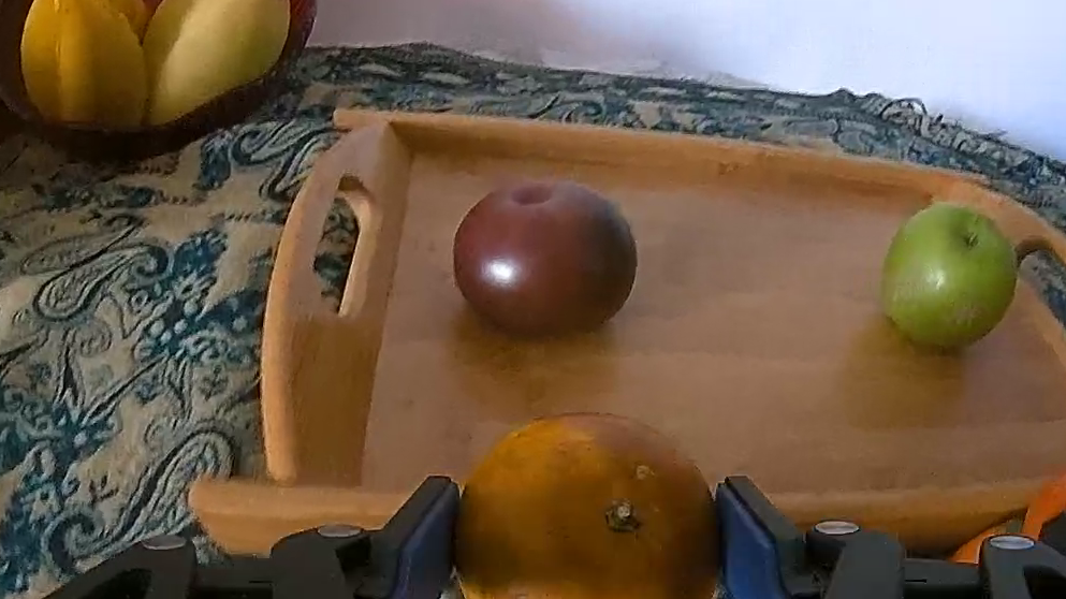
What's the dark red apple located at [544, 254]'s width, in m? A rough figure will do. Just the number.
0.06

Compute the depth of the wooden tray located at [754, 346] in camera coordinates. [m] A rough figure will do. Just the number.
0.31

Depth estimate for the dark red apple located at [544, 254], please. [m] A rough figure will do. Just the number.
0.27

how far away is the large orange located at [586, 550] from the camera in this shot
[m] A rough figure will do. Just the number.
0.12

